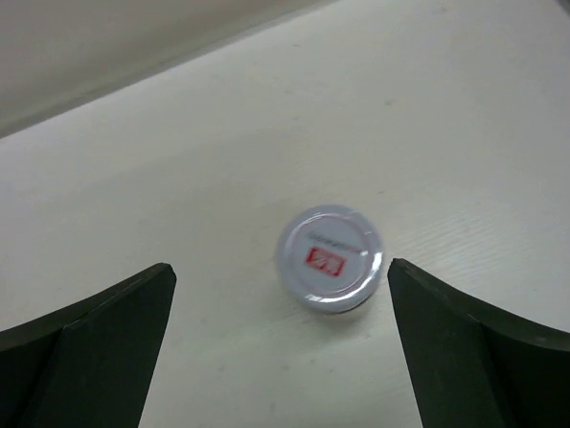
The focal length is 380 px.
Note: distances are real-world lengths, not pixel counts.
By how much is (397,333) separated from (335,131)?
0.181 metres

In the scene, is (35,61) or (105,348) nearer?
(105,348)

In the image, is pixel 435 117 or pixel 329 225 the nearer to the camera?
pixel 329 225

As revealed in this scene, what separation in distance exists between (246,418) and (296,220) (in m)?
0.162

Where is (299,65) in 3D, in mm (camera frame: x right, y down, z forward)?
(15, -149, 380)

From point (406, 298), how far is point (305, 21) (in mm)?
359

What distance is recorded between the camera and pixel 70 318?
0.297 ft

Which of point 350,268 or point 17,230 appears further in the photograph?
point 17,230

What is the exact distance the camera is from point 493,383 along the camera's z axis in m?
0.070

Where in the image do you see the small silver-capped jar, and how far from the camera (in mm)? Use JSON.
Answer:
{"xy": [330, 259], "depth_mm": 209}

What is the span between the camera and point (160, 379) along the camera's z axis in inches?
11.70

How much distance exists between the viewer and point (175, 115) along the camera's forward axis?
1.268 feet

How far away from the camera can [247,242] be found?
324 millimetres

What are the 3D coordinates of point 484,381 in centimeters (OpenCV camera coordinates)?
(4.0, 3.4, 7.4)

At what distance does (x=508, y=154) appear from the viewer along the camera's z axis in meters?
0.308

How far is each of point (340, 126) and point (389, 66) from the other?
0.259 feet

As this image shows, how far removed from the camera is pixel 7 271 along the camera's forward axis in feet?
1.177

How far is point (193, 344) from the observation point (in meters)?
0.302
